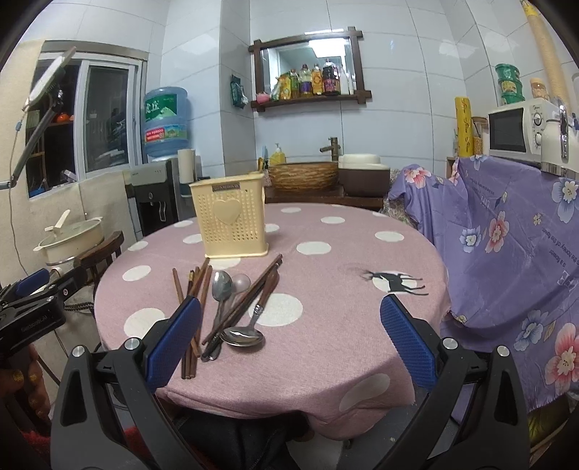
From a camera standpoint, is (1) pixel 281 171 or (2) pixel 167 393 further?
(1) pixel 281 171

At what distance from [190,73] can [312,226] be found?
47.51 inches

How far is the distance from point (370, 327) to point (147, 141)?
1.24 m

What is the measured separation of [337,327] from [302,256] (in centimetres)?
20.0

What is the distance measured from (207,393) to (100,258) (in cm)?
58.7

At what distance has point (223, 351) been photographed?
21.0 cm

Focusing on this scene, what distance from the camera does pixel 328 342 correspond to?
21.8cm

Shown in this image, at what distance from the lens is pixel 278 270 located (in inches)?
14.97

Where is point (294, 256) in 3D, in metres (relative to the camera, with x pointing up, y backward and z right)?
(-0.045, -0.429, 0.007)

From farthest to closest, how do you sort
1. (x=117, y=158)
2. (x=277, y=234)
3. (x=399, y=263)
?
(x=117, y=158), (x=277, y=234), (x=399, y=263)

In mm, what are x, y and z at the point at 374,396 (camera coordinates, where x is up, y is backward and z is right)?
(-168, -172, 87)

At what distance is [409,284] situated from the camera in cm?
29.9

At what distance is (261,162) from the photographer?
1.42 metres

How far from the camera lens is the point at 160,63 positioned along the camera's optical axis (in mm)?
990

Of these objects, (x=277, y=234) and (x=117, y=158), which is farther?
(x=117, y=158)

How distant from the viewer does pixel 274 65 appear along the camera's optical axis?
1214 mm

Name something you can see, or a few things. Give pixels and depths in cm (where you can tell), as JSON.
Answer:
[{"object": "microwave", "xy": [521, 127]}, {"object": "cream perforated utensil holder", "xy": [230, 224], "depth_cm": 41.8}, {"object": "purple floral cloth", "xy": [507, 235]}, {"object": "round pink polka-dot table", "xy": [344, 325], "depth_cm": 23.9}, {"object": "pale spoon", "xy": [241, 281], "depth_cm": 32.6}]

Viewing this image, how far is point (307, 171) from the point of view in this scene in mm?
996
